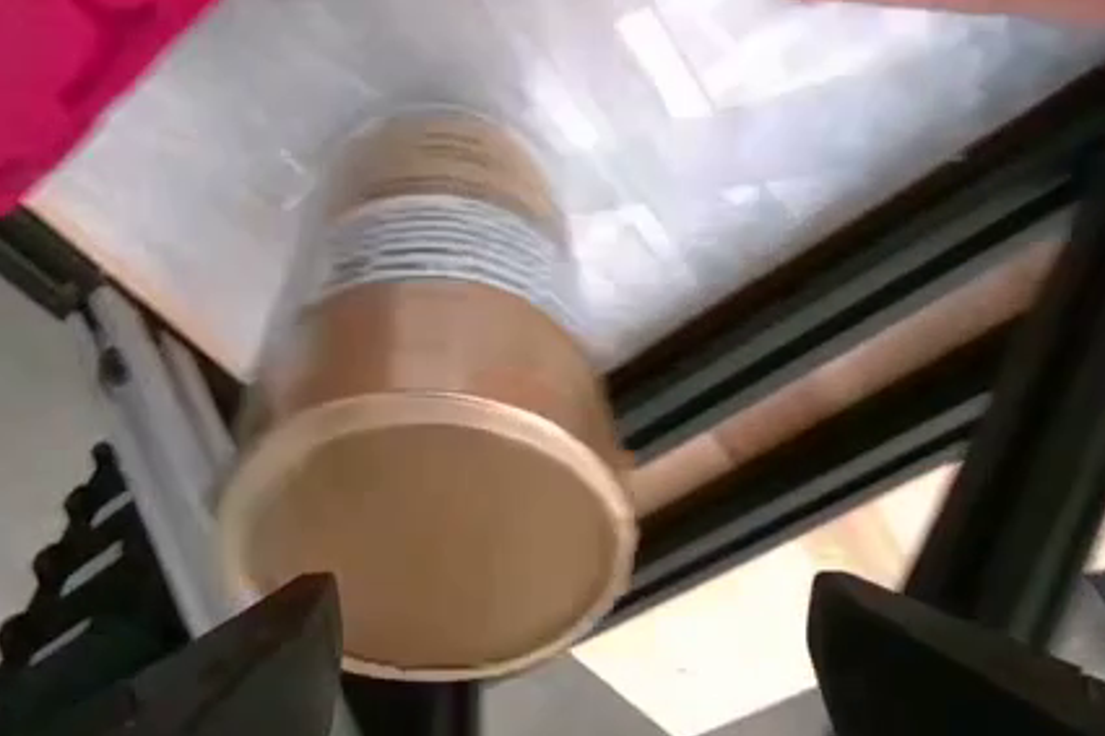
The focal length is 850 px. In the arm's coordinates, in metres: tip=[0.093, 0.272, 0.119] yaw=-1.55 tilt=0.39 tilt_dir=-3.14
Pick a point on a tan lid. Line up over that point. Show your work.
Tan lid: pixel (427, 495)
Where the gripper would land: (579, 513)
Offset right in the image ≈ -0.021 m
Offset up in the image ≈ 0.003 m
Image right, in the arm's axes = (cos(yaw), sin(yaw)) = (cos(-1.55), sin(-1.55)) = (0.021, -1.000)
Image up, in the arm's axes = (-sin(yaw), cos(yaw)) = (1.000, 0.021)
Move = offset right × image right + offset up × image up = -0.021 × (0.021, -1.000) + 0.003 × (1.000, 0.021) = (0.003, 0.021) m
Target = tip + move = (0.093, 0.272) + (0.003, 0.021) = (0.096, 0.293) m
Length of the move = √(0.003² + 0.021²) = 0.021 m
Lined up before the move (within 0.02 m)? 0.021 ≥ 0.02, so no
